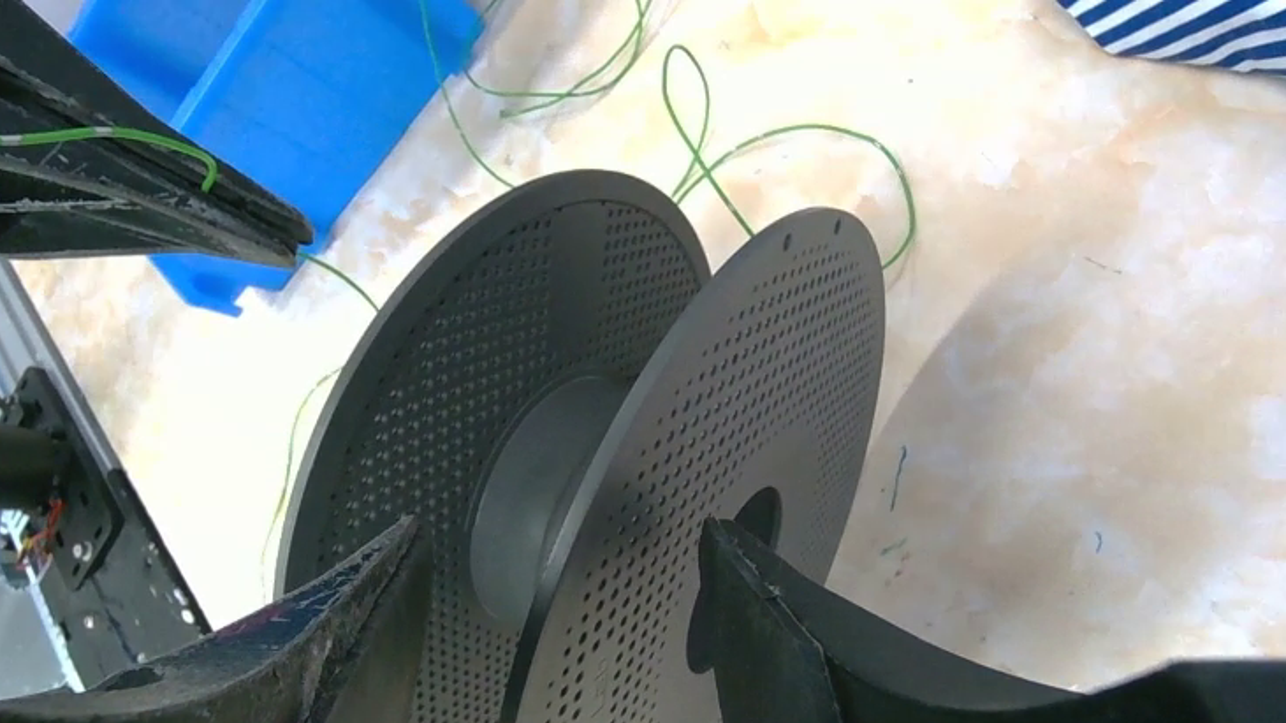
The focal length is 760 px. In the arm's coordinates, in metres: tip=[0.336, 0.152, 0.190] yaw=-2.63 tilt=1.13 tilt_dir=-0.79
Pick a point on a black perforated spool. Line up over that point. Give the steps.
Black perforated spool: pixel (746, 412)
Spot straight below the gripper: (790, 556)
Offset right in the image ≈ 0.029 m (measured in the arm's xy plane; from this camera angle, the point appears left of the landing spot)
Offset up in the image ≈ 0.026 m
Image right, in the arm's axes = (cos(yaw), sin(yaw)) = (cos(-2.63), sin(-2.63)) = (-0.872, -0.490)
Image up, in the arm's axes = (-sin(yaw), cos(yaw)) = (0.490, -0.872)
Move = offset right * image right + offset up * image up = 0.029 * (-0.872, -0.490) + 0.026 * (0.490, -0.872) = (-0.013, -0.037) m
Goal = tip + move = (0.336, 0.152) + (-0.013, -0.037) = (0.323, 0.115) m
Distance to move = sqrt((-0.013)^2 + (-0.037)^2) = 0.039 m
Lined up before moving (within 0.02 m)? 0.039 >= 0.02, so no
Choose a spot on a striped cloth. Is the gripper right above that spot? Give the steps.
Striped cloth: pixel (1249, 36)
Spot straight below the gripper: (790, 556)
Offset right in the image ≈ 0.155 m
Offset up in the image ≈ 0.154 m
Image right, in the arm's axes = (cos(yaw), sin(yaw)) = (cos(-2.63), sin(-2.63)) = (-0.872, -0.490)
Image up, in the arm's axes = (-sin(yaw), cos(yaw)) = (0.490, -0.872)
Move = offset right * image right + offset up * image up = 0.155 * (-0.872, -0.490) + 0.154 * (0.490, -0.872) = (-0.060, -0.210) m
Goal = tip + move = (0.336, 0.152) + (-0.060, -0.210) = (0.276, -0.058) m
Distance to move = sqrt((-0.060)^2 + (-0.210)^2) = 0.218 m
Lined up (within 0.02 m)? 0.218 >= 0.02, so no
